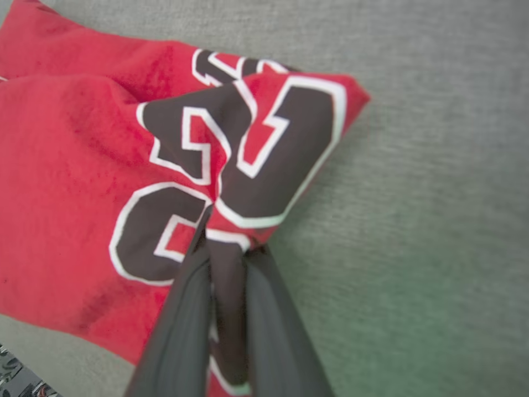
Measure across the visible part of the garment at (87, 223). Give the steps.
Real span ~ 14.2 cm
Edge pixels: (47, 327), (160, 41)
Span in the image = sqrt((160 - 47)**2 + (327 - 41)**2) = 308 px
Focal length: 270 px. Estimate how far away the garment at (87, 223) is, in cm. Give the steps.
Distance from the camera = focal length * real span / span in the image = 270 * 14.2 / 308 = 12.4 cm
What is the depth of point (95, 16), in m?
0.16
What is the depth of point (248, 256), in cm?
7.6
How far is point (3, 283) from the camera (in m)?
0.13
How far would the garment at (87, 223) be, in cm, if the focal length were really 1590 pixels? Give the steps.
Distance from the camera = focal length * real span / span in the image = 1590 * 14.2 / 308 = 73.3 cm
